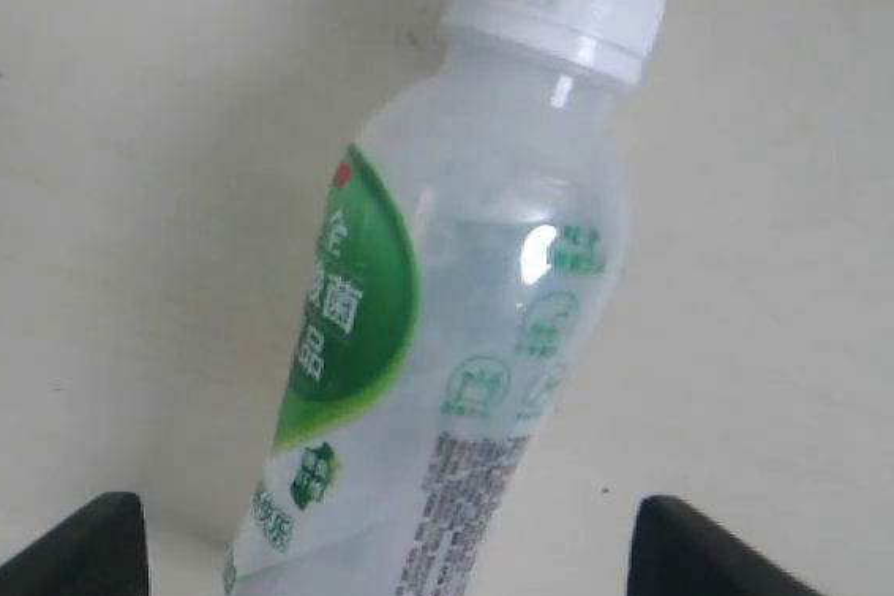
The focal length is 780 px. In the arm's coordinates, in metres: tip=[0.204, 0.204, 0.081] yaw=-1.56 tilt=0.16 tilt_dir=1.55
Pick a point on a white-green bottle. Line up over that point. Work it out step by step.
White-green bottle: pixel (469, 381)
Where the gripper would land: (419, 449)
Error right in the image ≈ 0.009 m
Error up in the image ≈ 0.014 m
Image right, in the arm's axes = (cos(yaw), sin(yaw)) = (cos(-1.56), sin(-1.56)) = (0.011, -1.000)
Image up, in the arm's axes = (-sin(yaw), cos(yaw)) = (1.000, 0.011)
Move = error right × image right + error up × image up = 0.009 × (0.011, -1.000) + 0.014 × (1.000, 0.011) = (0.014, -0.009) m
Goal = tip + move = (0.204, 0.204) + (0.014, -0.009) = (0.218, 0.195) m
Distance to move = √(0.014² + (-0.009)²) = 0.017 m
Lined up before the move (within 0.02 m)? 0.017 < 0.02, so yes
